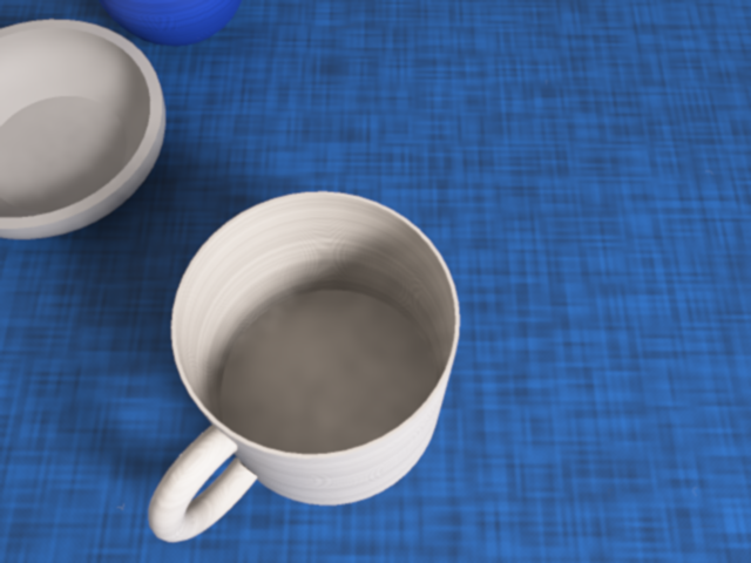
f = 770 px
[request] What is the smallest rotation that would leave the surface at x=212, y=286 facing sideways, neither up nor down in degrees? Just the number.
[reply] 0
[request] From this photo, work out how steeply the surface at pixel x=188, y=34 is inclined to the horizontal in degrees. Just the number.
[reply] 72
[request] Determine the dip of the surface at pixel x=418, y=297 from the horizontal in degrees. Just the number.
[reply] 90
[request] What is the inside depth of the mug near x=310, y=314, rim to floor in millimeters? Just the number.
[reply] 70
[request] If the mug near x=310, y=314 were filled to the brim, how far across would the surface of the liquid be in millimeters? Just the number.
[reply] 79
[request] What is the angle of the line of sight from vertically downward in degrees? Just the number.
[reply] 25
